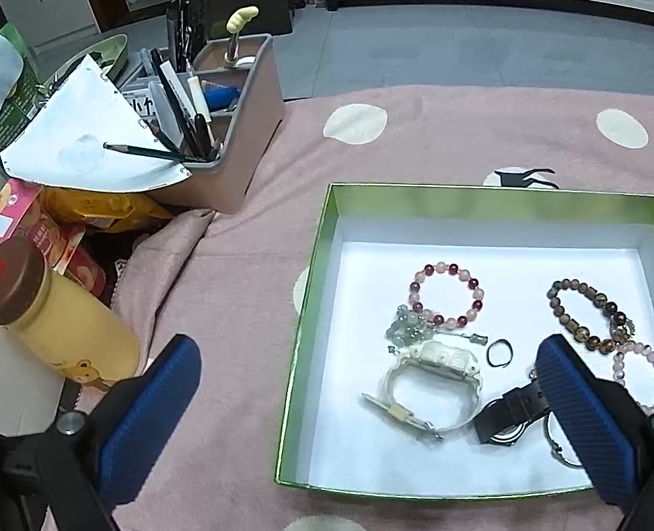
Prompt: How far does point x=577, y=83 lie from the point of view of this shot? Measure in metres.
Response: 1.130 m

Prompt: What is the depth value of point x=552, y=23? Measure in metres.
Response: 1.341 m

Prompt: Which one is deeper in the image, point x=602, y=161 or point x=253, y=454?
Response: point x=602, y=161

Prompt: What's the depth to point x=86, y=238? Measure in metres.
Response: 0.394 m

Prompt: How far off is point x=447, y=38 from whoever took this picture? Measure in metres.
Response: 1.341 m

